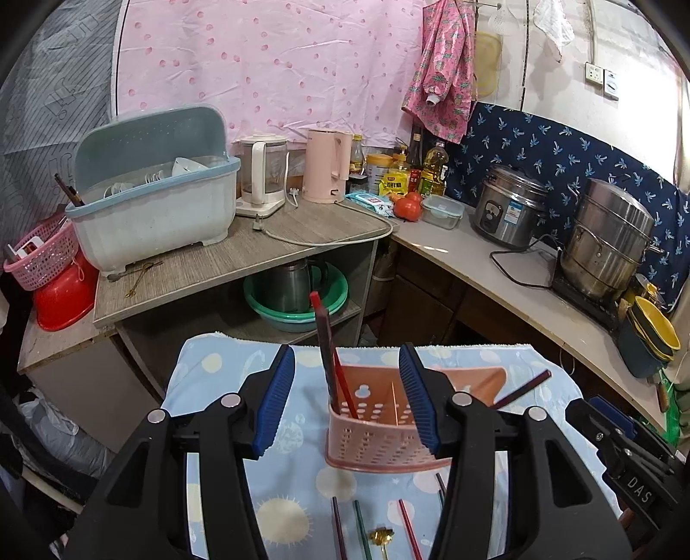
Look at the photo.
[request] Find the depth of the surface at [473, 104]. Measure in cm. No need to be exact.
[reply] about 90 cm
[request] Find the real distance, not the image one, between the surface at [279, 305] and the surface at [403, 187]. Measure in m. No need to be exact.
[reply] about 0.61 m
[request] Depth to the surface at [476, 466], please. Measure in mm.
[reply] about 47 mm
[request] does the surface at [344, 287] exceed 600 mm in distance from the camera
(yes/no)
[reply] yes
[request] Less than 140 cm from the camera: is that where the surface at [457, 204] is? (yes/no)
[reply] yes
